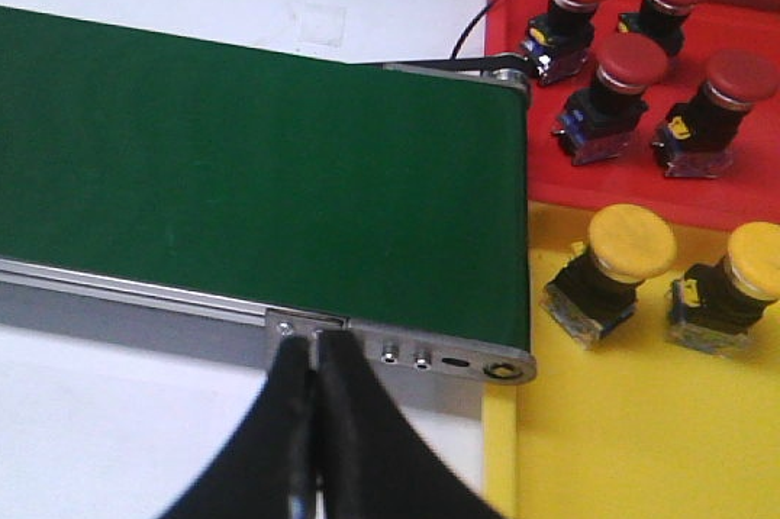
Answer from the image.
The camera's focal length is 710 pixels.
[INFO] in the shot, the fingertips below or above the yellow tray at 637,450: above
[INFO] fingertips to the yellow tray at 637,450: 276 millimetres
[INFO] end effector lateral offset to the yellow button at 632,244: right 139 millimetres
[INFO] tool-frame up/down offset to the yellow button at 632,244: down 59 millimetres
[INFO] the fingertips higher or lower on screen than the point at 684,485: higher
